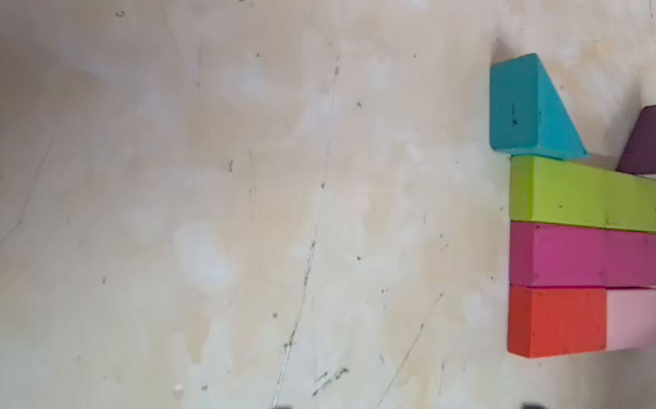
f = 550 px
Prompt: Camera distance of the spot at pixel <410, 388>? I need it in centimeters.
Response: 23.4 centimeters

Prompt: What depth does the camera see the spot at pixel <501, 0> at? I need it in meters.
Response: 0.261 meters

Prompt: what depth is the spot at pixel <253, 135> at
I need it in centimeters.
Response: 19.8 centimeters

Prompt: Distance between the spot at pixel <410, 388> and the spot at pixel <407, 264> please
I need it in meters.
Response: 0.047 meters

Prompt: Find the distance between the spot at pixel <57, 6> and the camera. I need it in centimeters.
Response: 16.7 centimeters

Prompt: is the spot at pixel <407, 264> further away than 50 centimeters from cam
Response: no

